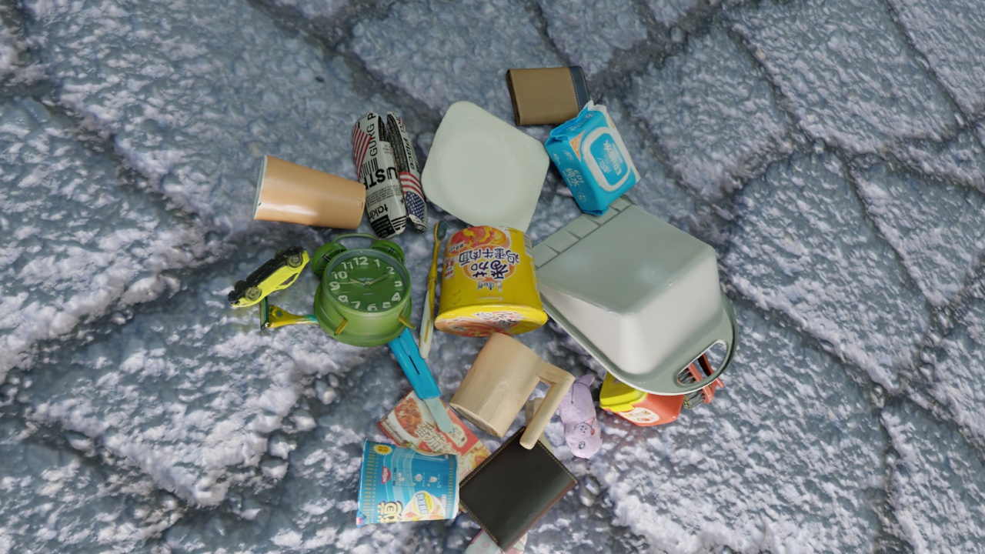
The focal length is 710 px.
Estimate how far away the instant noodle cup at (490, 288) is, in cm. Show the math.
Edges: (434, 318), (547, 318)
Physical span ≈ 14.0 cm
Span in pixels = 547 − 434 = 113 px
Depth = focal length × physical span / span in pixels = 710 × 14.0 / 113 = 88.0 cm
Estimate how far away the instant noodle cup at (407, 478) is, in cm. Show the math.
Edges: (359, 481), (458, 481)
Physical span ≈ 11.2 cm
Span in pixels = 458 − 359 = 99 px
Depth = focal length × physical span / span in pixels = 710 × 11.2 / 99 = 80.3 cm
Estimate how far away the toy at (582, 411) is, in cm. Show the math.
Edges: (577, 378), (586, 458)
Physical span ≈ 10.6 cm
Span in pixels = √((586 − 577)² + (458 − 378)²) = 81 px
Depth = focal length × physical span / span in pixels = 710 × 10.6 / 81 = 92.9 cm
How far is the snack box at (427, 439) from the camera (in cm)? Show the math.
Edges: (399, 401), (470, 472)
Physical span ≈ 12.3 cm
Span in pixels = √((470 − 399)² + (472 − 401)²) = 100 px
Depth = focal length × physical span / span in pixels = 710 × 12.3 / 100 = 87.3 cm
